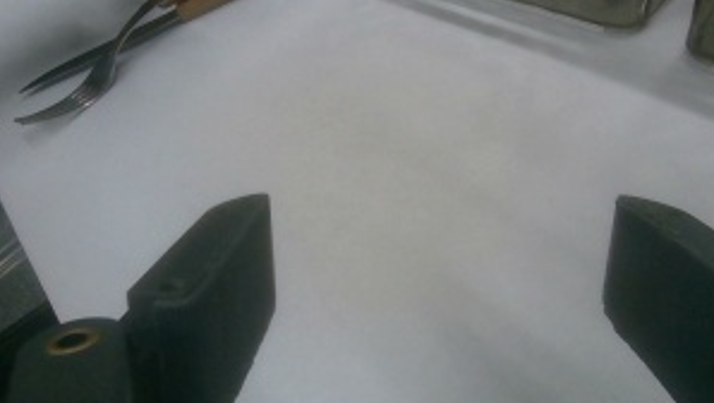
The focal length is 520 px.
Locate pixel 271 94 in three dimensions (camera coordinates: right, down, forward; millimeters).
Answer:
(-42, -53, 262)

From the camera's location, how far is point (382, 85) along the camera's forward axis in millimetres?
242

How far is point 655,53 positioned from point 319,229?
6.04 inches

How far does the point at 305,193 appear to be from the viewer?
0.705 feet

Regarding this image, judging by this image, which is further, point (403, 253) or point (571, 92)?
point (571, 92)

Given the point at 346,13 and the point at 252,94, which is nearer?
the point at 252,94

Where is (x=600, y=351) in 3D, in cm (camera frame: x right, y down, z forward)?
(6.9, 4.3, 14.5)

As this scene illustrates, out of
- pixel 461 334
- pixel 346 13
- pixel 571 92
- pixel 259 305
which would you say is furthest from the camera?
pixel 346 13

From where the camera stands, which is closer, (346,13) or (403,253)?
(403,253)

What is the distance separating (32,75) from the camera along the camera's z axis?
0.345 metres

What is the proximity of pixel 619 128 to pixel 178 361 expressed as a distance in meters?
0.176

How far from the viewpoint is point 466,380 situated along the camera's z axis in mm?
151

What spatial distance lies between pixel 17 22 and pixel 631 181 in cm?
43.2

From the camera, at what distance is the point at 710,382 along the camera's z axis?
0.070 metres

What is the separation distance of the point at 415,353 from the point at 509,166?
0.078 meters

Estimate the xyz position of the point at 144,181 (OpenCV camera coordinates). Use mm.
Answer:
(-98, -10, 249)

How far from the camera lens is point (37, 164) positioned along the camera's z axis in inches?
11.18

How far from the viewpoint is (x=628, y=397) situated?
135 mm

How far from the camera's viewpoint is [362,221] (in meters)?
0.197

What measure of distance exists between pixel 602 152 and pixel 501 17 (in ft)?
0.314

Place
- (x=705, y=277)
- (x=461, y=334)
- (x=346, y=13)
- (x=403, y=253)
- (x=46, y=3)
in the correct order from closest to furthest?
(x=705, y=277), (x=461, y=334), (x=403, y=253), (x=346, y=13), (x=46, y=3)

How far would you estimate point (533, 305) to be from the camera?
15.8 cm

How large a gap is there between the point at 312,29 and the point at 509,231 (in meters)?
0.170
